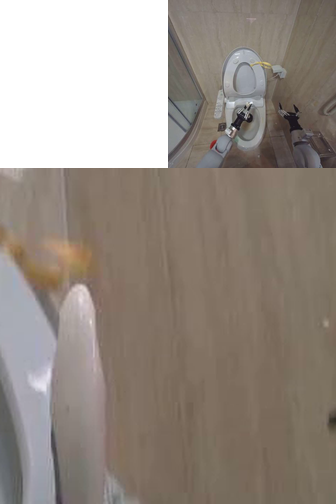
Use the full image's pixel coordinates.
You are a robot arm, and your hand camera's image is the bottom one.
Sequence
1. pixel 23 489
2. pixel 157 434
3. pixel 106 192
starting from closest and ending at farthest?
pixel 23 489 → pixel 157 434 → pixel 106 192

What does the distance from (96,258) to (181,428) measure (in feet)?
1.100

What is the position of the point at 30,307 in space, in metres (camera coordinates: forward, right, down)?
(0.449, -0.138, -0.022)

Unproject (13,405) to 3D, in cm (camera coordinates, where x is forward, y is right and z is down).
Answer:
(38.1, -13.4, 4.5)

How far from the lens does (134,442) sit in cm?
79.0

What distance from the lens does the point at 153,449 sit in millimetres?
766

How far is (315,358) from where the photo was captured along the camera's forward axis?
2.077 feet

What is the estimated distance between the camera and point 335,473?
23.43 inches

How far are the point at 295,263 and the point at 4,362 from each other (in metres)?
0.424

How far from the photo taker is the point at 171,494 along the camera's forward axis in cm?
73.2

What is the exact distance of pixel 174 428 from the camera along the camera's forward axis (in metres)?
0.747

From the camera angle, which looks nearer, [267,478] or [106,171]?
[267,478]

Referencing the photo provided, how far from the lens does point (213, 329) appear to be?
0.730 metres

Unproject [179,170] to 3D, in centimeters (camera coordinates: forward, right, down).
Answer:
(82.5, 1.5, -21.0)

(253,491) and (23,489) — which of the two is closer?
(23,489)

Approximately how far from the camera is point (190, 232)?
2.590ft

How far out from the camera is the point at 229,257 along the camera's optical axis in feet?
2.418

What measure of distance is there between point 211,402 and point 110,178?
41.8 cm

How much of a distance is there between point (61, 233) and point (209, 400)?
1.501 feet

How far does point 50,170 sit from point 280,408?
630 mm

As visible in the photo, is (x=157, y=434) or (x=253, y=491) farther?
(x=157, y=434)

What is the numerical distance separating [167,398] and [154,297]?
0.138m

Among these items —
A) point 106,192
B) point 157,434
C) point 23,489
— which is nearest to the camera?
point 23,489
